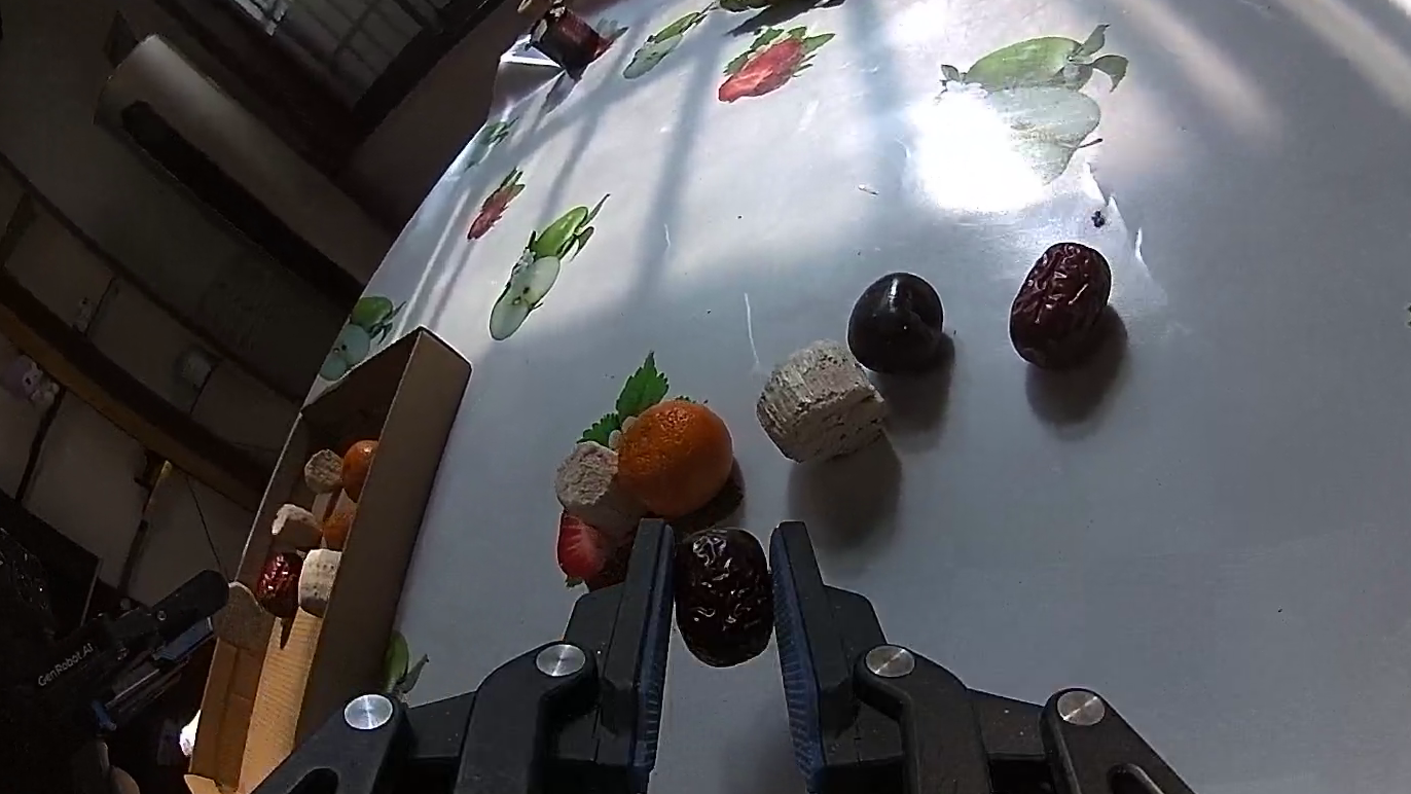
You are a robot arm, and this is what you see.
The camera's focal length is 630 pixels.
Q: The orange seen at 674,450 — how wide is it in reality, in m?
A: approx. 0.032 m
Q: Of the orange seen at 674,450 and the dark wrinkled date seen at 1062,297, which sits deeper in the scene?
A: the orange
